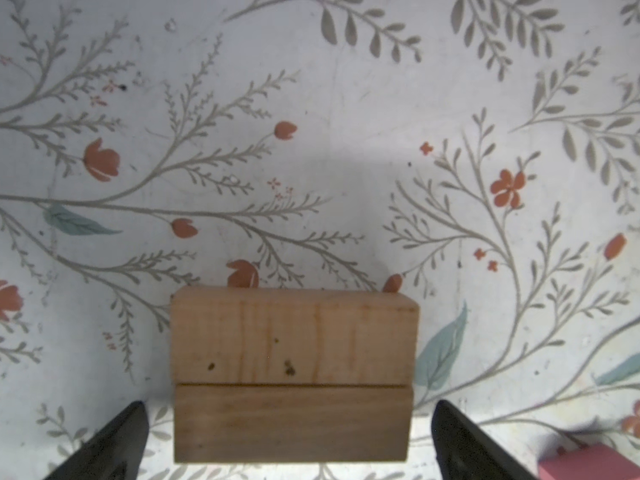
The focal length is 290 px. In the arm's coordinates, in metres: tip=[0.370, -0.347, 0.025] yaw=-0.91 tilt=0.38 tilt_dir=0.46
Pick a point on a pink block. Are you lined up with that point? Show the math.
Pink block: pixel (591, 476)
Spot straight below the gripper: (286, 420)
Offset right in the image ≈ 0.112 m
Offset up in the image ≈ -0.027 m
Image right, in the arm's axes = (cos(yaw), sin(yaw)) = (cos(-0.91), sin(-0.91)) = (0.614, -0.790)
Image up, in the arm's axes = (-sin(yaw), cos(yaw)) = (0.790, 0.614)
Move = offset right × image right + offset up × image up = 0.112 × (0.614, -0.790) + (-0.027) × (0.790, 0.614) = (0.047, -0.105) m
Target = tip + move = (0.370, -0.347) + (0.047, -0.105) = (0.417, -0.452) m
Distance to move = √(0.047² + (-0.105)²) = 0.115 m
Lined up (within 0.02 m)? 0.115 ≥ 0.02, so no
